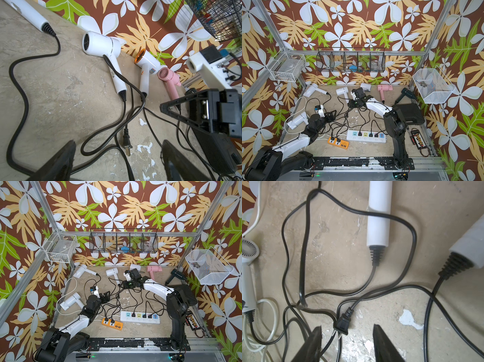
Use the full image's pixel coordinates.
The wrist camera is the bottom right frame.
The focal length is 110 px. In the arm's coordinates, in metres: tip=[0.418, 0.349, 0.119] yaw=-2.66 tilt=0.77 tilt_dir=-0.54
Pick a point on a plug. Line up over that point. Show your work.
Plug: pixel (342, 324)
Spot straight below the gripper: (375, 311)
Gap right in the picture ≈ -0.054 m
Gap up in the picture ≈ -0.021 m
Picture right, in the arm's axes = (cos(yaw), sin(yaw)) = (cos(-2.66), sin(-2.66)) = (-0.886, -0.463)
Picture up, in the arm's axes = (-sin(yaw), cos(yaw)) = (0.463, -0.886)
Move = gap right × picture right + gap up × picture up = -0.054 × (-0.886, -0.463) + (-0.021) × (0.463, -0.886) = (0.038, 0.044) m
Goal = tip + move = (0.418, 0.349) + (0.038, 0.044) = (0.456, 0.393) m
Distance to move = √(0.038² + 0.044²) = 0.058 m
Lined up before the move (within 0.02 m)? 0.058 ≥ 0.02, so no
